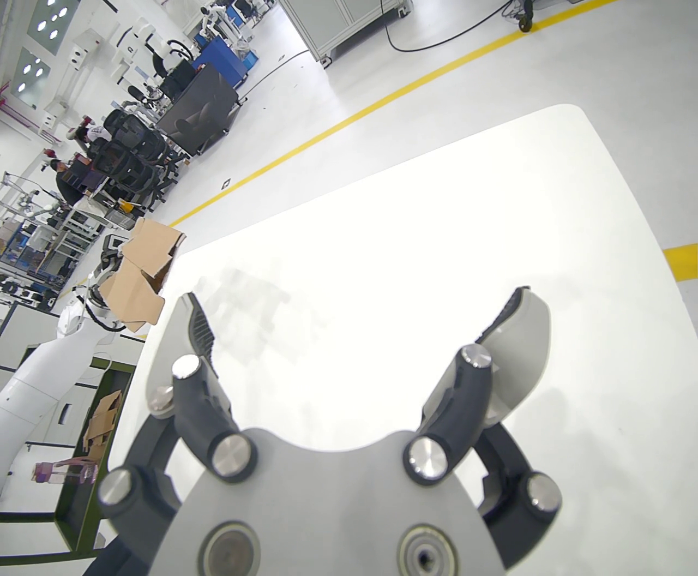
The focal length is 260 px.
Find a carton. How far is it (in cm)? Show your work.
Location: (132, 291)
Edges: (122, 322), (159, 223)
Apparent span = sqrt((159 - 122)**2 + (322 - 223)**2) = 106 px
Physical span ~ 15.8 cm
Distance = focal length * physical span / apparent span = 260 * 15.8 / 106 = 38.8 cm
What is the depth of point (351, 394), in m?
0.337
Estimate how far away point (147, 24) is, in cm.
216.6
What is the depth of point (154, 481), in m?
0.064
